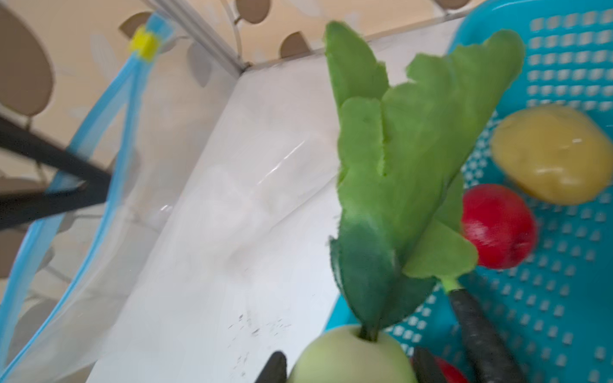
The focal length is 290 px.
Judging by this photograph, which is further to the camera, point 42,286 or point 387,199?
point 42,286

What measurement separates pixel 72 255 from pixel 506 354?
69.8cm

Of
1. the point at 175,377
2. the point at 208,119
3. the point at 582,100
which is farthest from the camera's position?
the point at 208,119

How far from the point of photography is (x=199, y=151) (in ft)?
2.295

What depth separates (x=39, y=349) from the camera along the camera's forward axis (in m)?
0.572

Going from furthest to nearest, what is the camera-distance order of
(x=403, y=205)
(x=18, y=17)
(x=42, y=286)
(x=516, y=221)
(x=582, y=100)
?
(x=42, y=286), (x=18, y=17), (x=582, y=100), (x=516, y=221), (x=403, y=205)

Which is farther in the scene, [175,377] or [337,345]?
[175,377]

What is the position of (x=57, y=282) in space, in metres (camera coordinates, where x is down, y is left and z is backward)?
(0.154, 0.436, -0.584)

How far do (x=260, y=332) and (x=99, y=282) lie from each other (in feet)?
1.438

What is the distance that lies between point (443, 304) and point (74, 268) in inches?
25.71

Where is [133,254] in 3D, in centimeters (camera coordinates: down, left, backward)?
(12.7, 35.5, -66.4)

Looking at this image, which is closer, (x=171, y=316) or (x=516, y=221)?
(x=516, y=221)

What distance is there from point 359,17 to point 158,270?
548mm

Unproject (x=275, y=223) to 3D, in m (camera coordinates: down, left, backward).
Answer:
(0.043, 0.040, -0.423)

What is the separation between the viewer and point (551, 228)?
210 millimetres

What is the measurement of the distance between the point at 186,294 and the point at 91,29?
0.473 meters

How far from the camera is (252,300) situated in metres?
0.386

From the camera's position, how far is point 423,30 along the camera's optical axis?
0.405 m

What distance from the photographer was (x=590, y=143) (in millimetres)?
178

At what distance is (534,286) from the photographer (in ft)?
0.663

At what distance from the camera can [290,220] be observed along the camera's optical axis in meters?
0.406

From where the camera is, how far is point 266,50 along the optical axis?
0.671 metres

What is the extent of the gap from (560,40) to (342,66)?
22.4 centimetres
